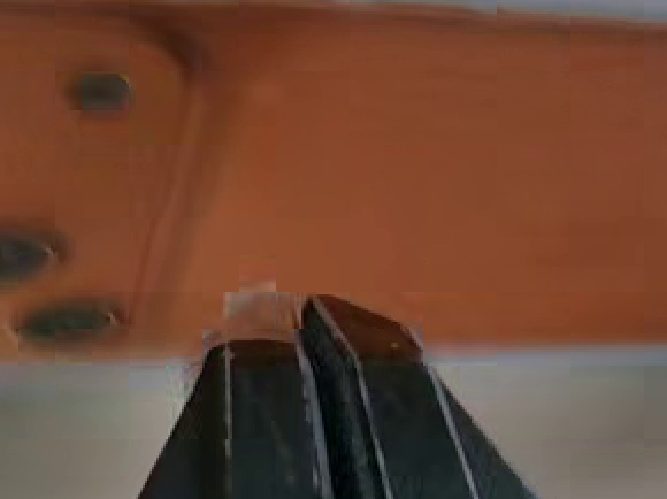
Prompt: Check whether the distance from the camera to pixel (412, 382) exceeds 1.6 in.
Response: yes

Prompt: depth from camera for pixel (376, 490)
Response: It's about 2.5 in away.

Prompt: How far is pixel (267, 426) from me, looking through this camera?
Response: Roughly 2.7 in from the viewpoint.

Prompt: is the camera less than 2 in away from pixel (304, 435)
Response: no

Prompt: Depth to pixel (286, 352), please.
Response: Pixel (286, 352) sits about 3.0 in away.

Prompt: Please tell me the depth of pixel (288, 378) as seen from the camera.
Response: About 2.9 in.

